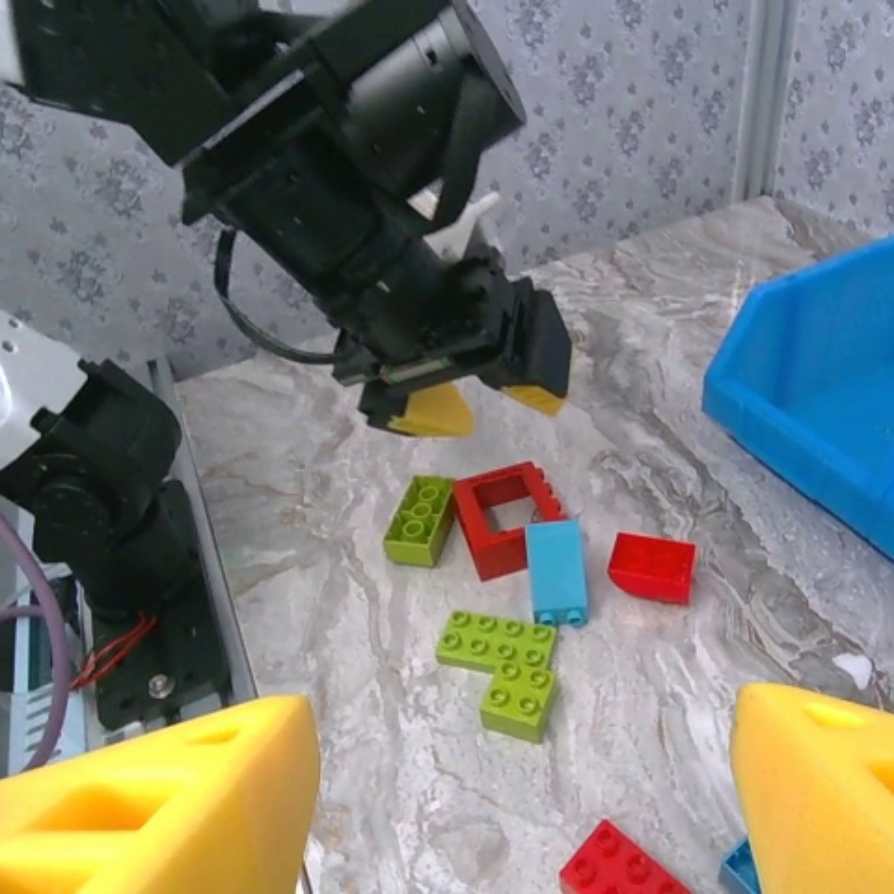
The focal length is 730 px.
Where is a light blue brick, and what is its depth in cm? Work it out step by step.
Location: (555, 541)
Edges: (551, 522), (562, 623)
Span in the image = sqrt((562 - 551)^2 + (623 - 522)^2) = 102 px
True span: about 5.9 cm
Depth = focal length * true span / span in the image = 730 * 5.9 / 102 = 42.2 cm
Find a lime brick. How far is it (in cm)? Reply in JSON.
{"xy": [423, 520], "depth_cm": 47.5}
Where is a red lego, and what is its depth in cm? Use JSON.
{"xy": [498, 550], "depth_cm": 44.6}
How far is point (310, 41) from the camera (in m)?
0.253
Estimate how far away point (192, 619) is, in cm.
44.1
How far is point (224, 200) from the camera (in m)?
0.282
